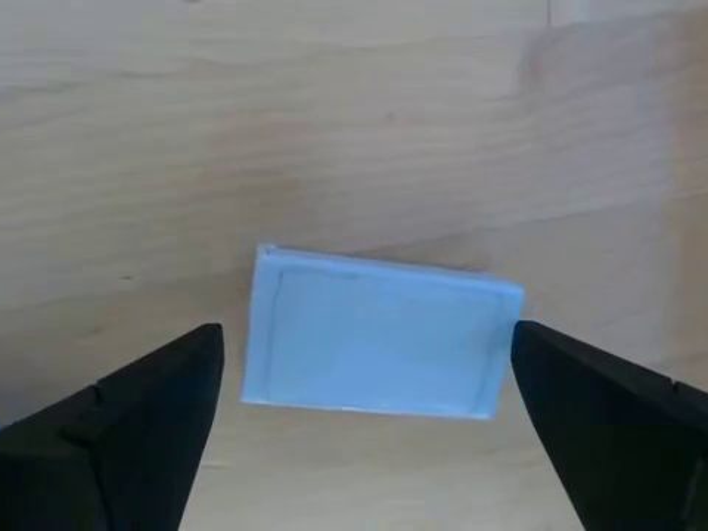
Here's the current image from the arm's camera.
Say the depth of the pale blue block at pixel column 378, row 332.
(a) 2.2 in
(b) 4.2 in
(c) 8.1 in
b
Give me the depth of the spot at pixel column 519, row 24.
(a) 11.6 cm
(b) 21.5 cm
a
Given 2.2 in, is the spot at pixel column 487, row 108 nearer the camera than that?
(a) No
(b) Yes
a
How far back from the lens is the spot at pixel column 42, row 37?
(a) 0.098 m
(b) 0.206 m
a
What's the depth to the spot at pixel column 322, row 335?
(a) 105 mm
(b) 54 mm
a
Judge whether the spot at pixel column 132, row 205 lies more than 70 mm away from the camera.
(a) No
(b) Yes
b
